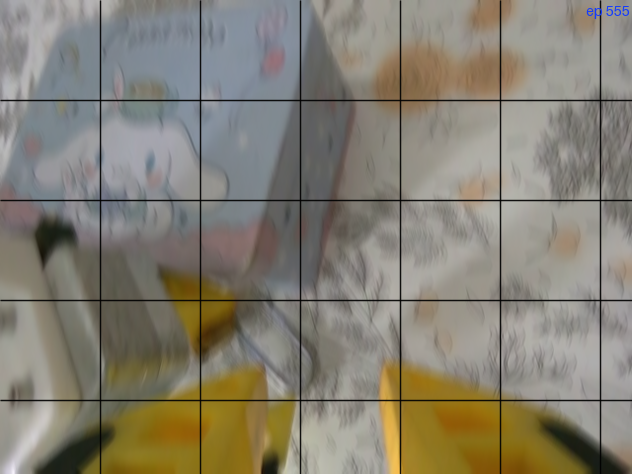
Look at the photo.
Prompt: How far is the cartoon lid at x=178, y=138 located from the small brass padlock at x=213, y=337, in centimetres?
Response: Around 10.6cm, point to point.

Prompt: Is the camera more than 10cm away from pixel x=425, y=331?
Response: Yes.

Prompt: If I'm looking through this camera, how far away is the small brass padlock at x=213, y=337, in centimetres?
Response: The depth is 21.1cm.

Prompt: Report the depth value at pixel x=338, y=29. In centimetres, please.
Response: The camera is 25.0cm from pixel x=338, y=29.

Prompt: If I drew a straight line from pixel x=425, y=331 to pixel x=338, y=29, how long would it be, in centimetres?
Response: It comes to 19.6cm.

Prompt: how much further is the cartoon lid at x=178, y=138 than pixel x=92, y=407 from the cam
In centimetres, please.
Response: Looks like 9.2cm.

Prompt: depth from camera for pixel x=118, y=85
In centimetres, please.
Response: It's 19.8cm away.

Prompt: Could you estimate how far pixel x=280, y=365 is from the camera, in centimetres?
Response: I'd say 21.1cm.

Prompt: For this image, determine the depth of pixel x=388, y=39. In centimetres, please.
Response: It's about 23.5cm away.

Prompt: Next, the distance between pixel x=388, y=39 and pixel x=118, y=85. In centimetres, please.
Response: That's roughly 15.7cm.

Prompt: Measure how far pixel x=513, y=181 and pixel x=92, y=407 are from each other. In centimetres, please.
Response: ~19.2cm

